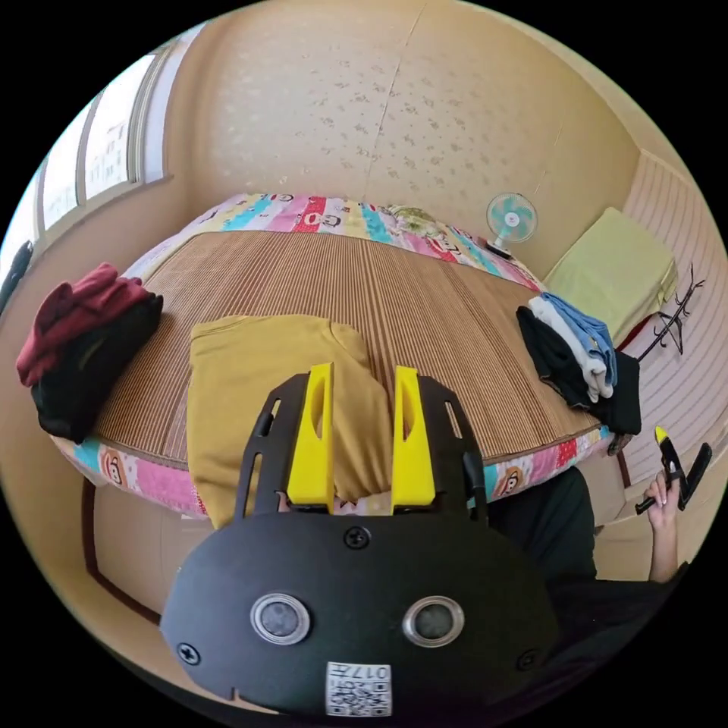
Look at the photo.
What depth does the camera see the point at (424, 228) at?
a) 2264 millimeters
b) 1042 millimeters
b
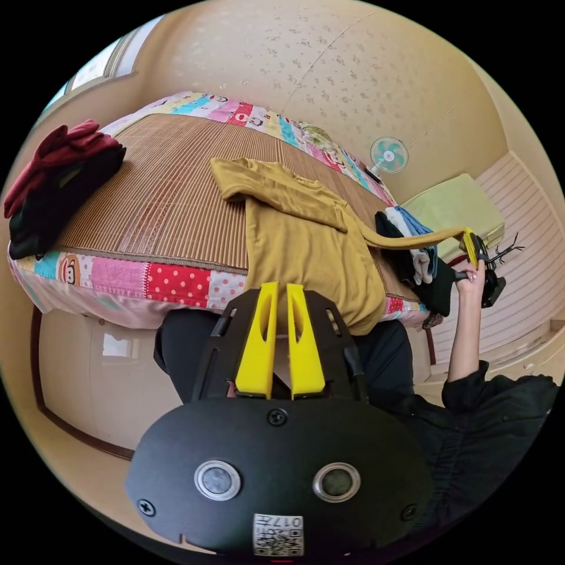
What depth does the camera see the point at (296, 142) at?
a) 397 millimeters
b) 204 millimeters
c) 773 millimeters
c
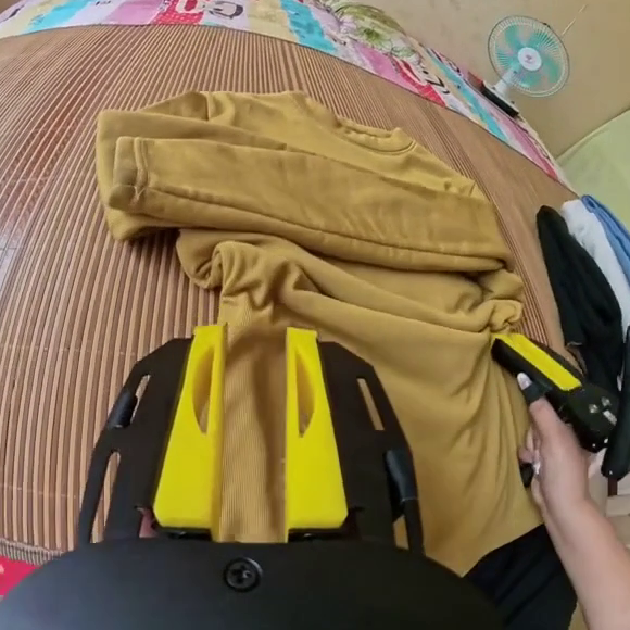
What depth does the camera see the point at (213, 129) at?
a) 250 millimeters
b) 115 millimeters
a
